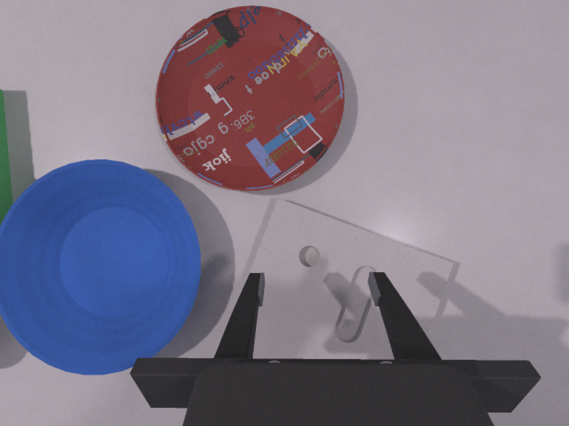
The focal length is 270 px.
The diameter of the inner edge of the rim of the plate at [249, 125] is 13.0 cm.
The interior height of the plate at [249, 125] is 1.0 cm.
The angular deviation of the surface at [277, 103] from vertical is 90°.
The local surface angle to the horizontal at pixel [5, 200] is 90°.
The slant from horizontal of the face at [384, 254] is 0°.
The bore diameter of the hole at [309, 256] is 1.5 cm.
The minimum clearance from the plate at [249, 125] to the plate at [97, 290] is 1.8 cm.
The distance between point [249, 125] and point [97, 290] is 16.3 cm.
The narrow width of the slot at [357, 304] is 1.8 cm.
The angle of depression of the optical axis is 87°.
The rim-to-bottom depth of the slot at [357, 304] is 0.4 cm.
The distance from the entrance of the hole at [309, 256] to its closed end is 0.5 cm.
